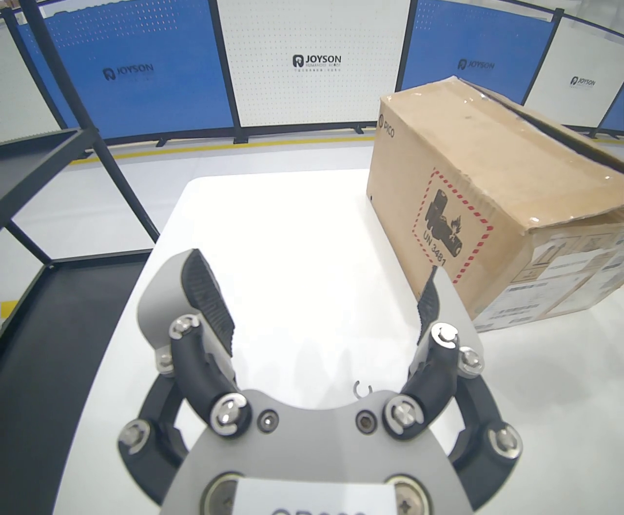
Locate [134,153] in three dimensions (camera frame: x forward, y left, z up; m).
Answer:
(2.054, 1.699, 0.956)

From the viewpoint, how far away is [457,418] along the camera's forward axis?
0.212 metres

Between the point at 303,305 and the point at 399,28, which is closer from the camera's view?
the point at 303,305

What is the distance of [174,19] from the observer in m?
1.511

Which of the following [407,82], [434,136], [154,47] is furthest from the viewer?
[407,82]

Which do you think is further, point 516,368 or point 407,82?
point 407,82

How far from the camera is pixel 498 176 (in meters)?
0.178

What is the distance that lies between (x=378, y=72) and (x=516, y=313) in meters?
2.475

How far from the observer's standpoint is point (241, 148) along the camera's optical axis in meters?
2.129

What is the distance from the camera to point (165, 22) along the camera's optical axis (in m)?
1.510

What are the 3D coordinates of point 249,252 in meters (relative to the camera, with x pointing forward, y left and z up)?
(0.355, 0.105, 0.007)

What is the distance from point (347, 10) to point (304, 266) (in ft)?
7.637

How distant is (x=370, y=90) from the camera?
2111mm

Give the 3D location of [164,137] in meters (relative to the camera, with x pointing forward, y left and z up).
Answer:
(2.108, 1.451, 1.129)

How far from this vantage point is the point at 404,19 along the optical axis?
68.32 inches

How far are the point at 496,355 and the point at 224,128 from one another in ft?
8.356

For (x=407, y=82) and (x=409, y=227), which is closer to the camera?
(x=409, y=227)

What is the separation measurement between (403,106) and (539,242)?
9.32 inches

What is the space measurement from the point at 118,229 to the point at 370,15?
93.97 inches

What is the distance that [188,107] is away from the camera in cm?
195.6

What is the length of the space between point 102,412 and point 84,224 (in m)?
1.746

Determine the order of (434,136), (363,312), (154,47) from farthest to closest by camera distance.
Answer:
1. (154,47)
2. (363,312)
3. (434,136)

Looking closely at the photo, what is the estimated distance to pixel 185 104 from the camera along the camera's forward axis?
6.354 feet
